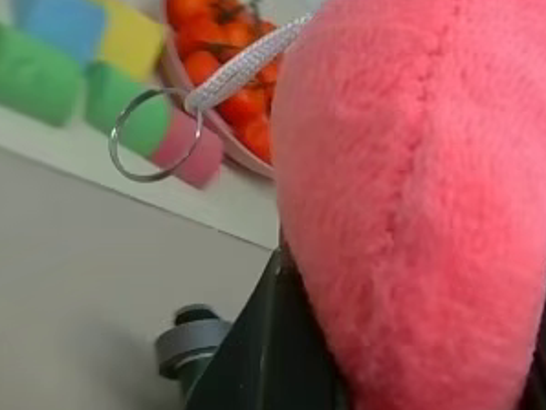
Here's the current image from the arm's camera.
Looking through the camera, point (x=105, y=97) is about 17 in away.
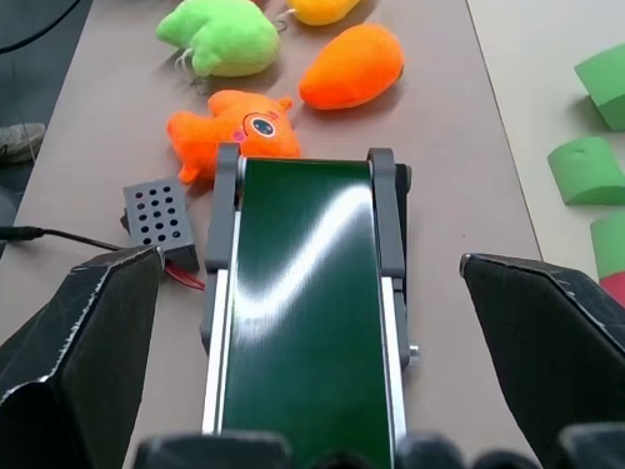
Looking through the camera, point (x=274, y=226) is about 11 in away.
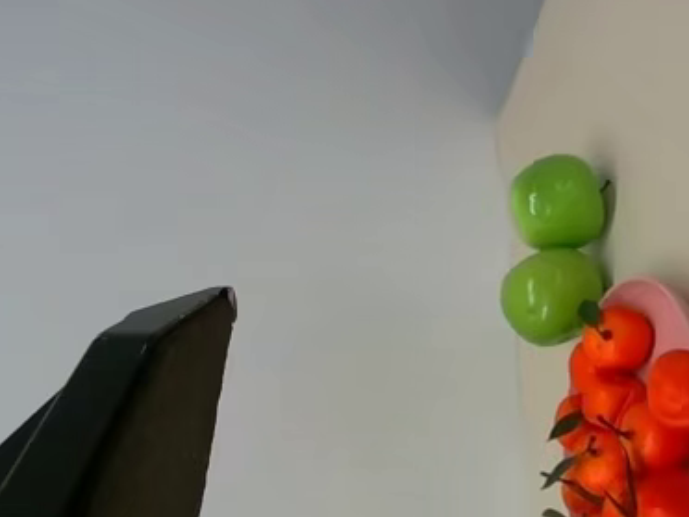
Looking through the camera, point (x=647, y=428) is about 14 in away.
